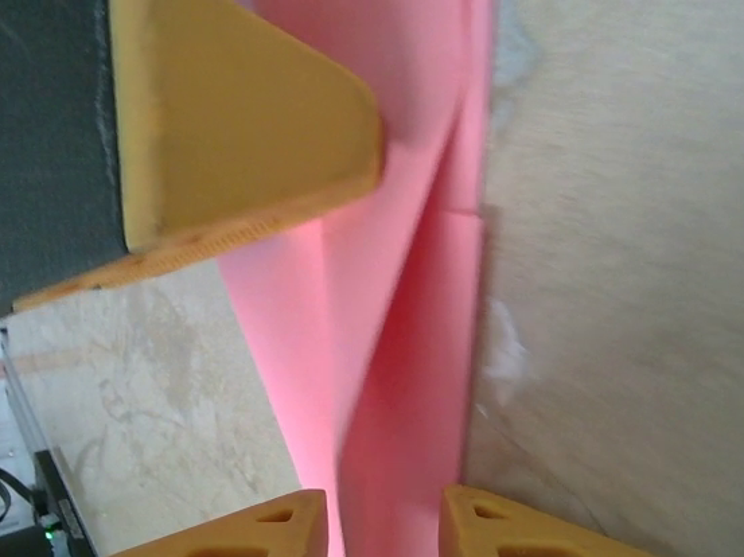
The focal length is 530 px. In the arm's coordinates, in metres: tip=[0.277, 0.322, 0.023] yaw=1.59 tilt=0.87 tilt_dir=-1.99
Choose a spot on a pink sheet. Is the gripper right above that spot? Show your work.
Pink sheet: at (355, 303)
Spot straight below the gripper: (425, 493)
Error right in the image ≈ -0.018 m
Error up in the image ≈ 0.035 m
Image right, in the arm's axes = (cos(yaw), sin(yaw)) = (cos(1.59), sin(1.59)) = (-0.019, 1.000)
Image up, in the arm's axes = (-sin(yaw), cos(yaw)) = (-1.000, -0.019)
Move = error right · image right + error up · image up = -0.018 · (-0.019, 1.000) + 0.035 · (-1.000, -0.019) = (-0.035, -0.019) m
Goal = tip + move = (0.277, 0.322) + (-0.035, -0.019) = (0.242, 0.303) m
Distance to move = √((-0.035)² + (-0.019)²) = 0.040 m
Lined up (within 0.02 m)? 0.040 ≥ 0.02, so no
